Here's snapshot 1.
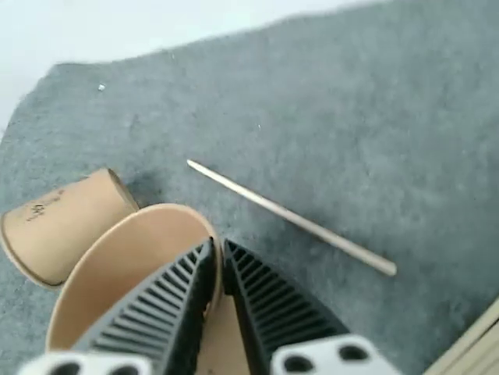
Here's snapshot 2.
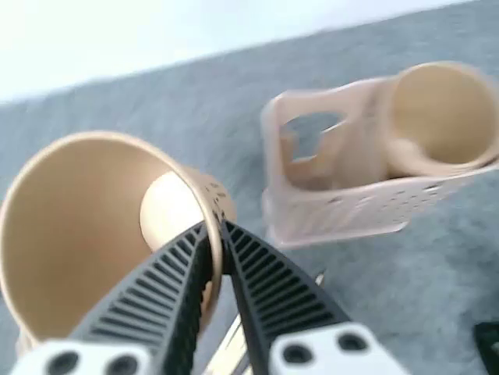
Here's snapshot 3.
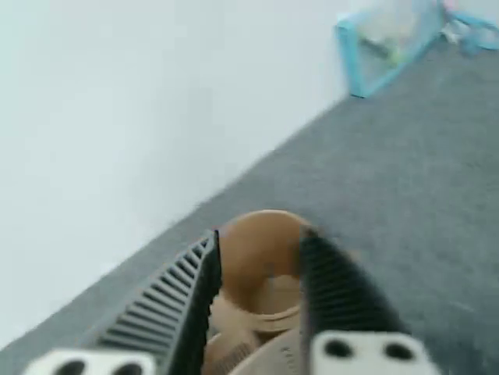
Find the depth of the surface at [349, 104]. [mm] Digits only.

508

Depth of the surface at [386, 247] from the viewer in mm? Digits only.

368

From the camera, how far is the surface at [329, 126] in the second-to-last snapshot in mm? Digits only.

391

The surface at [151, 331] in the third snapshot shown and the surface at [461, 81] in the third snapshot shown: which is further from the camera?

surface at [461, 81] in the third snapshot shown

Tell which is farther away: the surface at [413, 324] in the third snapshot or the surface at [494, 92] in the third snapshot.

surface at [494, 92] in the third snapshot

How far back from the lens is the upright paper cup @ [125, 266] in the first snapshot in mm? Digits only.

172

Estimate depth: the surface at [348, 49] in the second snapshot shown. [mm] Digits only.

419

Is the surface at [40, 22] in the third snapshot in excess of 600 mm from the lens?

No

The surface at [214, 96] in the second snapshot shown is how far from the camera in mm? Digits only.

412

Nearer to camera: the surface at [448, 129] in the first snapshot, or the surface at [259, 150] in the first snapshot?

surface at [448, 129] in the first snapshot

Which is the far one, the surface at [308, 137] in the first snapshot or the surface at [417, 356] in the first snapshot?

surface at [308, 137] in the first snapshot

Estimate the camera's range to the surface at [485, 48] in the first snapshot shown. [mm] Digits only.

272

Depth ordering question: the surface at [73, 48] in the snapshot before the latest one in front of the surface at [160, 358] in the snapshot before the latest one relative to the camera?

No

